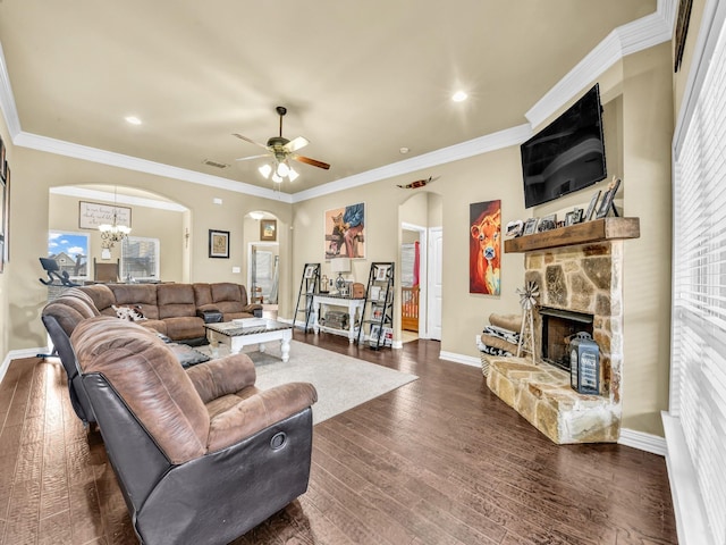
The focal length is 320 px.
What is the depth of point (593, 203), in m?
2.451
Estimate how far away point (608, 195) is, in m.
2.266
